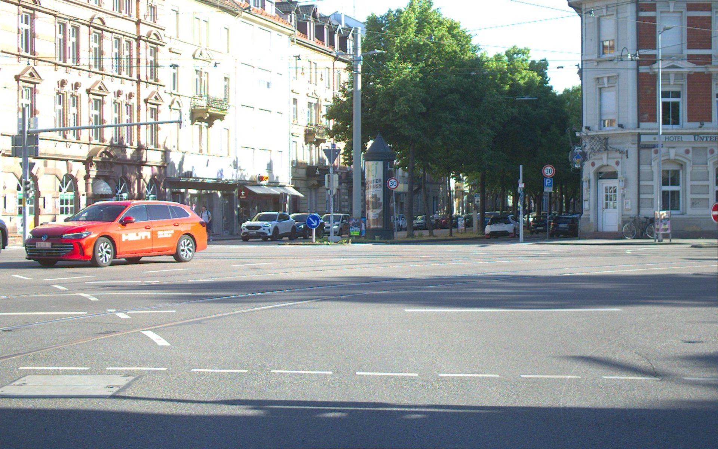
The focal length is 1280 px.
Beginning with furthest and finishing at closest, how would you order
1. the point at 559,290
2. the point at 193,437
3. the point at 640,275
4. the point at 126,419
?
the point at 640,275 → the point at 559,290 → the point at 126,419 → the point at 193,437

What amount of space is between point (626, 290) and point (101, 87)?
5126 cm

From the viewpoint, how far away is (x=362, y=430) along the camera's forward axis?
839 cm

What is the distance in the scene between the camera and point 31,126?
61062 millimetres

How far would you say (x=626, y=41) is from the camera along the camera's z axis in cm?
5807

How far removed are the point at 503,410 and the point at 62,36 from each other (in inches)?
2274

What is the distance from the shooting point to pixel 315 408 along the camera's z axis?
9.16 metres

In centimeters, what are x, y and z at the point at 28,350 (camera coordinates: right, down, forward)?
(-314, 124, 1227)

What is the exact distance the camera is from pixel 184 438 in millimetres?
8043

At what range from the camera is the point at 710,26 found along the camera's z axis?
57.4 metres

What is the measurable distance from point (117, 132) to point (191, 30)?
11.6 m

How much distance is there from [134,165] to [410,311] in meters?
56.5

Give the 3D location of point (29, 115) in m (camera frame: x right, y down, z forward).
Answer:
(-15.52, -4.95, 60.85)

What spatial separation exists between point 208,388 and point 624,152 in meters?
50.4

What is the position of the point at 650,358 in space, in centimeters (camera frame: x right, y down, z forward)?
(284, 133, 1237)

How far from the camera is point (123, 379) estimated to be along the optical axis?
10.2 meters

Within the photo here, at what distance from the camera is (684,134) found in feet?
188

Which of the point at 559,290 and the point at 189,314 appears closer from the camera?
the point at 189,314

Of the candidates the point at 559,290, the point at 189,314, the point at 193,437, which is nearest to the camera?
the point at 193,437

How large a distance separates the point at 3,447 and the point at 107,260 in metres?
23.3

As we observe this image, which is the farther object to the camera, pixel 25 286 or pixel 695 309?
pixel 25 286

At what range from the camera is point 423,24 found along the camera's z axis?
68.2 metres

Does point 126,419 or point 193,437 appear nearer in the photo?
point 193,437
